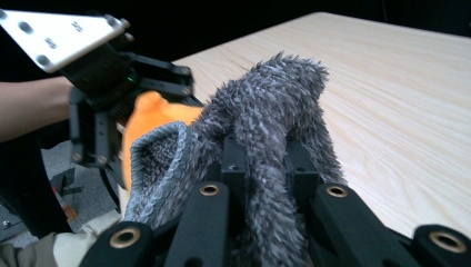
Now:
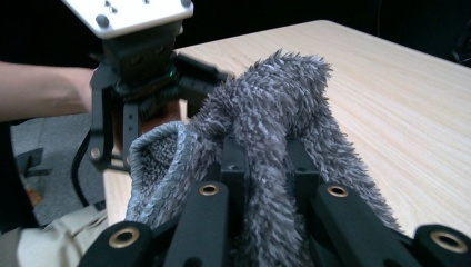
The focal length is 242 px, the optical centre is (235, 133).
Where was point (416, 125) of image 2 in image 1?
[409, 101]
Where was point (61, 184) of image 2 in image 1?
[93, 199]
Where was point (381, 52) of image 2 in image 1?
[377, 36]
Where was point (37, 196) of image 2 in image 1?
[72, 212]
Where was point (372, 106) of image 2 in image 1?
[366, 88]
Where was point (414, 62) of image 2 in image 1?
[411, 41]
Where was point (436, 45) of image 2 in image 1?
[451, 21]
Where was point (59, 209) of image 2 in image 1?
hidden
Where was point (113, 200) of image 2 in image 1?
[126, 196]
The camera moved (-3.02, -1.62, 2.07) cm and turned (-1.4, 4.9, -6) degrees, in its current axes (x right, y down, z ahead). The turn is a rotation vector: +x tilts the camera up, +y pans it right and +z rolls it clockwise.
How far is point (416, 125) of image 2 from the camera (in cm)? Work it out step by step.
Match in image 1: (409, 101)
Lens distortion: small
With the camera's turn undone = (409, 101) rotated by (1.4, -4.9, 6) degrees = (382, 113)
Disparity in x = 382 − 416 = -34 px
Pixels from centre = 382 − 235 = 147 px
Depth = (focal length × move right − pixels from centre × move ahead) ÷ disparity = (242 × (-3.02) − 147 × 2.07) ÷ (-34) = (-730.84 − 304.29) ÷ (-34) = -1035.13 ÷ (-34) = 30.4 cm
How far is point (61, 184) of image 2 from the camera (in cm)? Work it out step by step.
Match in image 1: (93, 199)
Lens distortion: small
With the camera's turn undone = (93, 199) rotated by (1.4, -4.9, 6) degrees = (58, 179)
Disparity in y = 179 − 184 = -5 px, too small to triangulate
Depth by eye ≈ 115.8 cm
